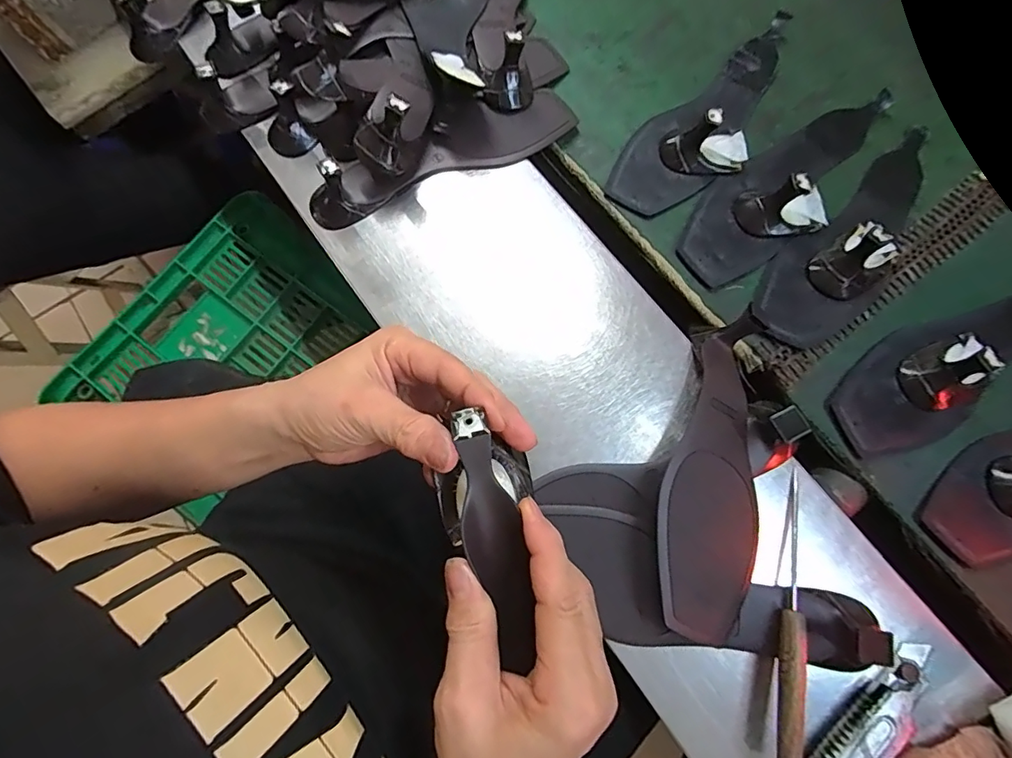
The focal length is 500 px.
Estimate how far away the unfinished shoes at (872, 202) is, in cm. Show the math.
Opposite edges: (749, 309), (928, 134)
Physical span ~ 21.1 cm
Apparent span = sqrt((928 - 749)**2 + (309 - 134)**2) = 250 px
Depth = focal length * physical span / apparent span = 500 * 21.1 / 250 = 42.2 cm
